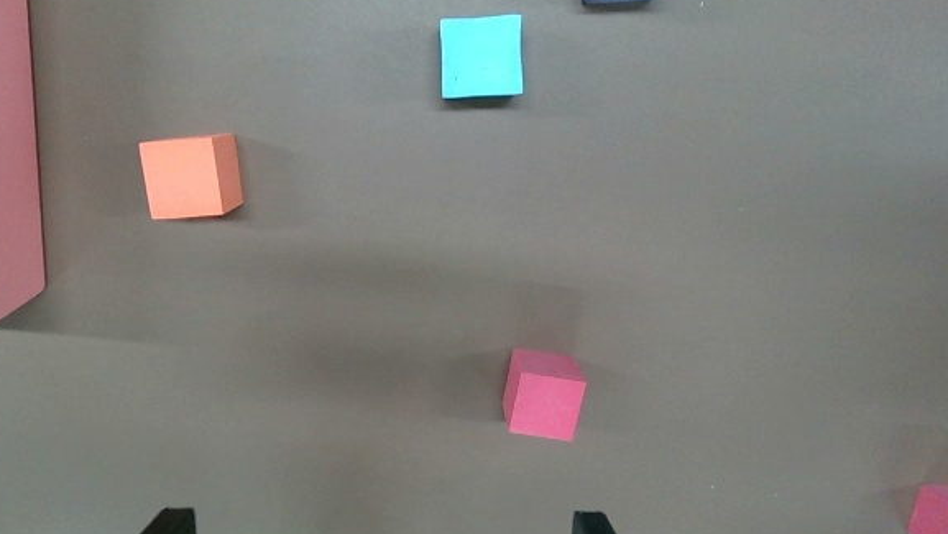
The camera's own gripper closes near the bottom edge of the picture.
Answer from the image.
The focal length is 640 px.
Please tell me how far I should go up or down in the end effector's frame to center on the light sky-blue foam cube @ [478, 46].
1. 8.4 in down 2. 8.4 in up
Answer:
2.
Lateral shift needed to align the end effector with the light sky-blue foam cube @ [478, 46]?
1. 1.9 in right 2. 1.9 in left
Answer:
1.
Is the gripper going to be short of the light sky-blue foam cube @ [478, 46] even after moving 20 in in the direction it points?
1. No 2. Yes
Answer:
1.
